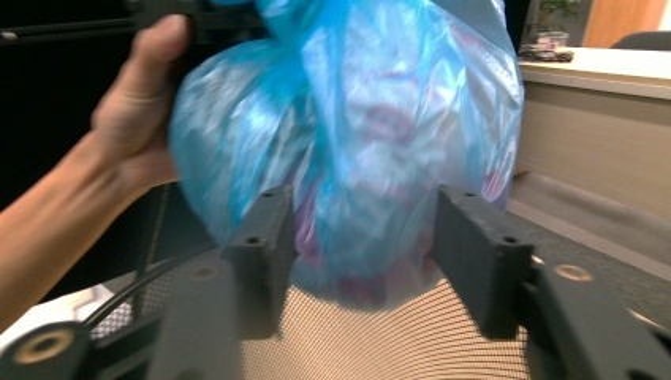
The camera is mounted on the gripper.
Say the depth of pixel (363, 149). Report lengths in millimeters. 103 millimeters, roughly.
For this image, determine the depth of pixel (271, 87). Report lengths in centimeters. Around 14.8 centimeters.
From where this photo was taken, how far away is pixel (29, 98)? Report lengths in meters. It's roughly 0.981 meters from the lens.
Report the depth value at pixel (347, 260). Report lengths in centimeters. The depth is 10.3 centimeters.
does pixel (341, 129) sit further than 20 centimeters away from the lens nope
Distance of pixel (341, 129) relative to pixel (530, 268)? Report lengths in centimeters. Best guess: 6.2 centimeters.
